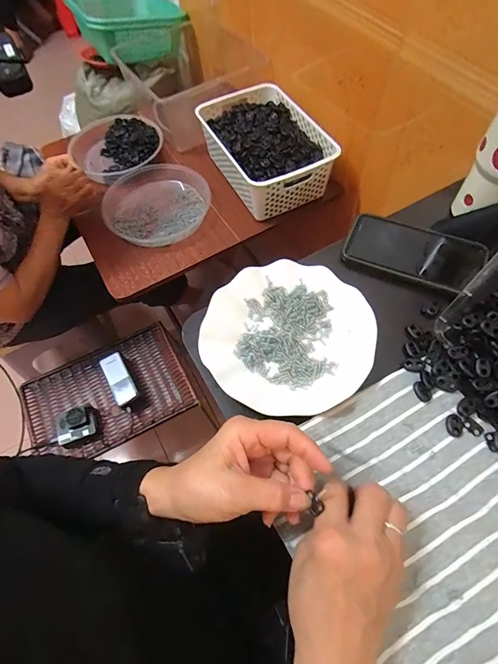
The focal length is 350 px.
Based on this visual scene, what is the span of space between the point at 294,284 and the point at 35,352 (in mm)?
879

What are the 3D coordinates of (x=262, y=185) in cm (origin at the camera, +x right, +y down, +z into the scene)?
(2.6, -28.5, 68.7)

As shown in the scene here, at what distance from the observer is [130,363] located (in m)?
0.871

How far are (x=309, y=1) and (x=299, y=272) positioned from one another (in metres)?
0.816

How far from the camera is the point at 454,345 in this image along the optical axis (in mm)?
383

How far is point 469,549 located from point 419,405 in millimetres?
126

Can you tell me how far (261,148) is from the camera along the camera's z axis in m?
0.747

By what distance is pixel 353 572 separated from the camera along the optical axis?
0.774 feet

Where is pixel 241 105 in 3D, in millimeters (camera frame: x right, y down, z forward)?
(-18, -536, 836)

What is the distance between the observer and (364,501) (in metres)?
0.278

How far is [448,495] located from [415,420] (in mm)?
70

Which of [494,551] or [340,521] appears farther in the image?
[494,551]

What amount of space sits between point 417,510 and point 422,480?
0.086ft

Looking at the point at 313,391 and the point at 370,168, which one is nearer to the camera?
the point at 313,391

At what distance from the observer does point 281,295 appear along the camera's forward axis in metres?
0.420

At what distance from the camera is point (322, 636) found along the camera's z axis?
235mm

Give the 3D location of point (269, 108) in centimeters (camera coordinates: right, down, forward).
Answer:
(4.9, -53.3, 84.2)

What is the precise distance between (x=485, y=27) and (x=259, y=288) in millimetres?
466

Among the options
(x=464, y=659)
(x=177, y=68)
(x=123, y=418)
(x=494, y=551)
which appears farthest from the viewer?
(x=177, y=68)

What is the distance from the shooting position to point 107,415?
81.4 cm

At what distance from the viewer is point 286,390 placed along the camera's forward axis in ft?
1.199

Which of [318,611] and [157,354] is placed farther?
[157,354]

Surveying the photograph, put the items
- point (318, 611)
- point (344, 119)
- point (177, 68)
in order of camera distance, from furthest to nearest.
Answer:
point (177, 68) → point (344, 119) → point (318, 611)
